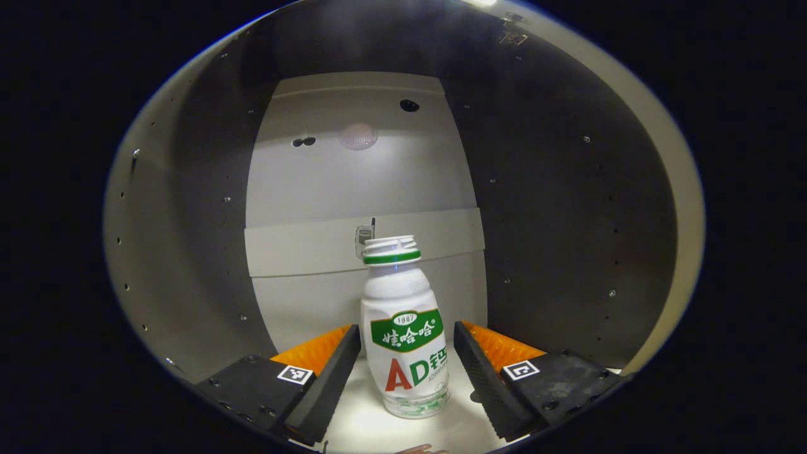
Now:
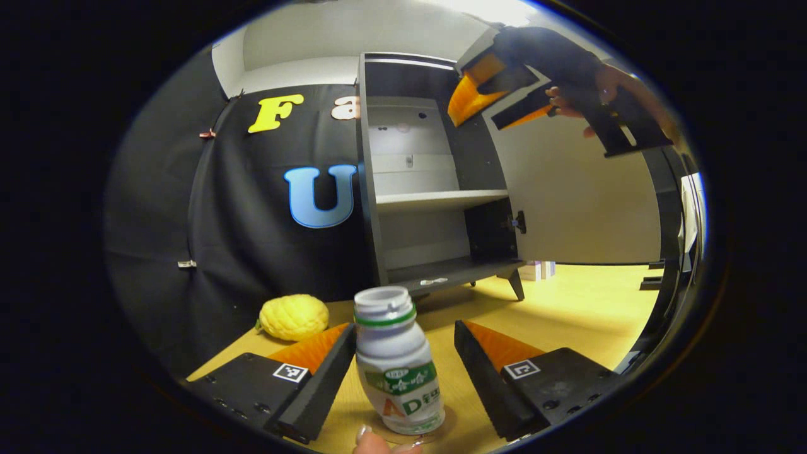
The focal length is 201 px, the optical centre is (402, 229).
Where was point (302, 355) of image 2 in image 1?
on the gripper
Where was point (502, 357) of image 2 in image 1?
on the gripper
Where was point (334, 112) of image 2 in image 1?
hidden
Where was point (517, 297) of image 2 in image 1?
hidden
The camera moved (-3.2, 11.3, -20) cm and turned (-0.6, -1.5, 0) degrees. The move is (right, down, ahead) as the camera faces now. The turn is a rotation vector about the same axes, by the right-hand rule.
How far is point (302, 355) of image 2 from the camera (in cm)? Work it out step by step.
Same point in image 1: it moves with the camera, so can't triangulate
Depth by eye ≈ 8.3 cm
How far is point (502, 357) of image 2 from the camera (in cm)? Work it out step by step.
Same point in image 1: it moves with the camera, so can't triangulate
Depth by eye ≈ 7.5 cm
